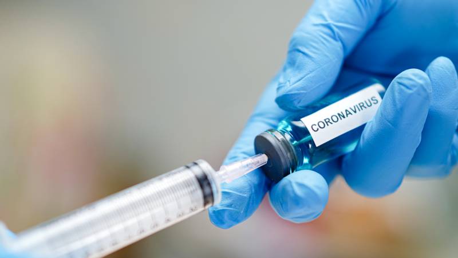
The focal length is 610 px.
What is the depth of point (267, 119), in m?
0.275
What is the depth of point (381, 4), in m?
0.278
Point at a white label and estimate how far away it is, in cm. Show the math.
Position in the image: (343, 114)
Edges: (310, 133), (382, 86)
Size in pixels = √((382 - 310)² + (133 - 86)²) = 86 px
Real size ≈ 3.4 cm
Depth = focal length · real size / size in pixels = 610 · 3.4 / 86 = 24.1 cm
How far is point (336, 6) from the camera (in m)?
0.273
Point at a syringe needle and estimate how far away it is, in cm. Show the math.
Position in the image: (241, 167)
Edges: (219, 176), (267, 157)
Size in pixels = √((267 - 219)² + (176 - 157)²) = 52 px
Real size ≈ 1.9 cm
Depth = focal length · real size / size in pixels = 610 · 1.9 / 52 = 22.3 cm
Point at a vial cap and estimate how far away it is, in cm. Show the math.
Position in the image: (273, 155)
Edges: (265, 132), (282, 178)
Size in pixels = √((282 - 265)² + (178 - 132)²) = 49 px
Real size ≈ 1.9 cm
Depth = focal length · real size / size in pixels = 610 · 1.9 / 49 = 23.7 cm
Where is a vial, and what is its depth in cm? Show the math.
Position in the image: (319, 131)
Edges: (262, 167), (385, 89)
Size in pixels = √((385 - 262)² + (167 - 89)²) = 146 px
Real size ≈ 5.7 cm
Depth = focal length · real size / size in pixels = 610 · 5.7 / 146 = 23.8 cm
